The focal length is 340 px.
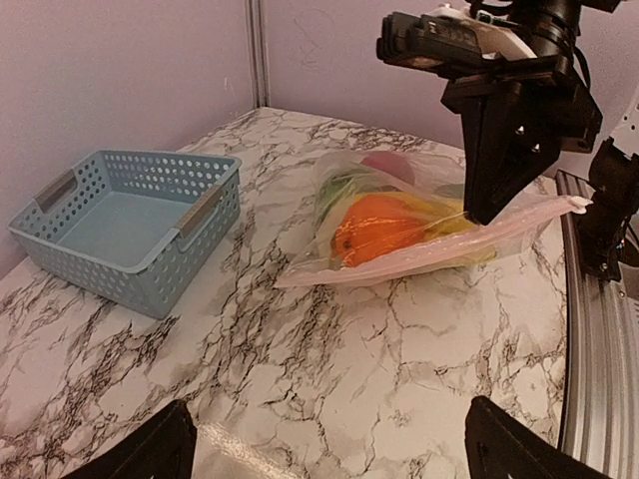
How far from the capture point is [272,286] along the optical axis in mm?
356

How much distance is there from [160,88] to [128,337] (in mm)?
484

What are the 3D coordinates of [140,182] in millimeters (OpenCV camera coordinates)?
(-292, -101, 470)

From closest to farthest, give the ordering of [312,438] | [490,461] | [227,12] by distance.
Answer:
[490,461] < [312,438] < [227,12]

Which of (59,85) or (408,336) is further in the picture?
(59,85)

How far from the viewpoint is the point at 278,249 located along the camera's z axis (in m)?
0.40

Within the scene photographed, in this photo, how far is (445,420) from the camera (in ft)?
0.79

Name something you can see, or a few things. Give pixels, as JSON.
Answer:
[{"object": "pink-red fruit", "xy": [383, 163]}]

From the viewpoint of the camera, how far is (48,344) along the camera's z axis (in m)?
0.28

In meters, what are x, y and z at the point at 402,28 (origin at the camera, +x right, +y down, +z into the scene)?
(0.038, -0.108, 0.140)

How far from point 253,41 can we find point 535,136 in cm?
75.0

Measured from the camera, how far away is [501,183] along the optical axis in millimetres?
195

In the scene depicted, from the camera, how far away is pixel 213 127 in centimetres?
71.1

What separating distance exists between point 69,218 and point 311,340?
424mm

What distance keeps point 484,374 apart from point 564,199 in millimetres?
169

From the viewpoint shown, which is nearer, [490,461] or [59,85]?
[490,461]

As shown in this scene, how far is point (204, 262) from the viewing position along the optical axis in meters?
0.38

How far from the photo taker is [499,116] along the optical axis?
16.9cm
